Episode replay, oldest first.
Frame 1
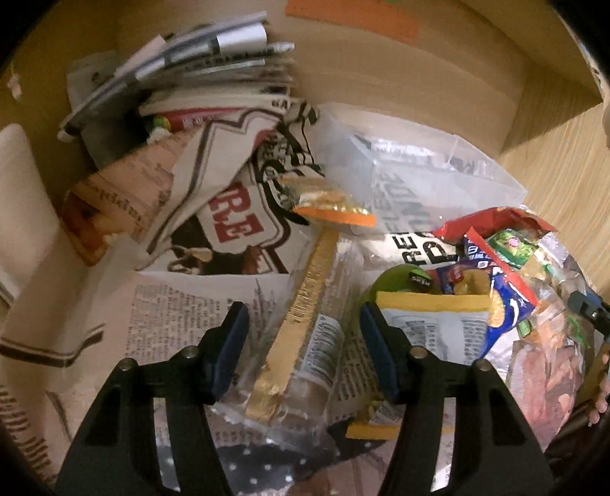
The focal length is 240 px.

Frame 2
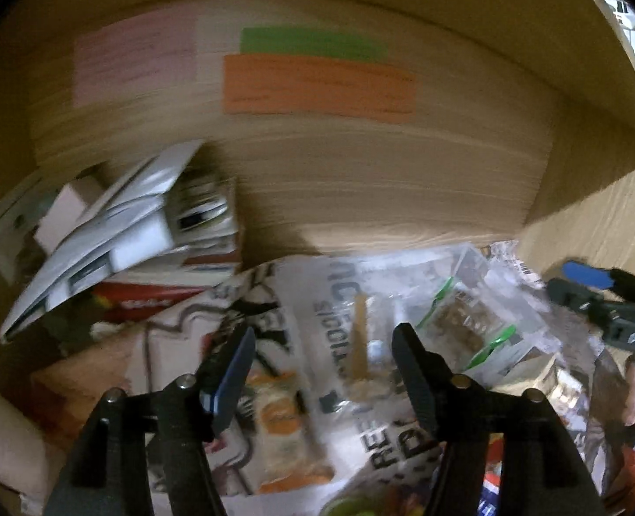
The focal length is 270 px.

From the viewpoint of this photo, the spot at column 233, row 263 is 21.1 centimetres away.
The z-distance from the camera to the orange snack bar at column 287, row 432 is 17.6 centimetres.
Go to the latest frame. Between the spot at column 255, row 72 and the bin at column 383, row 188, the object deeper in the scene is the bin at column 383, row 188.
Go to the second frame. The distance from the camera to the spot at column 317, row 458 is 17.6 centimetres.
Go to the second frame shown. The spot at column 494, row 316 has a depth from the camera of 24.8 centimetres.
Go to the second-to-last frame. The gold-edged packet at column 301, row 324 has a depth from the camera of 10.0 centimetres.
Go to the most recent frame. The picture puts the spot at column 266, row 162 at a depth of 27.3 centimetres.
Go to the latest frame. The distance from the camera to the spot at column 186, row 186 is 21.9 centimetres.
